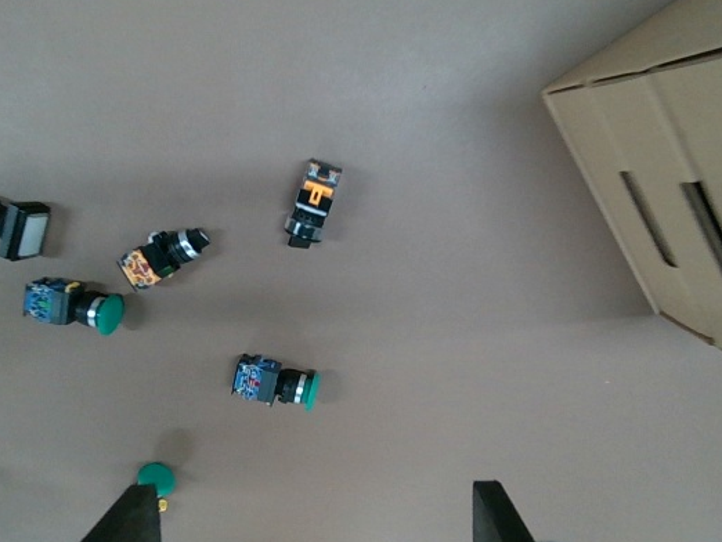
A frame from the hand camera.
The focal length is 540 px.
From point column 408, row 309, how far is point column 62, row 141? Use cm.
34.3 cm
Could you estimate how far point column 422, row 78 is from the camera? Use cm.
46.1 cm
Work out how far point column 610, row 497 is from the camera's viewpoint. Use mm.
566 mm
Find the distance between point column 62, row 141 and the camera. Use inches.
18.3 in
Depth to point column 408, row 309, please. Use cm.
51.0 cm
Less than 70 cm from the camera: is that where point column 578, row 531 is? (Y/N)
Y
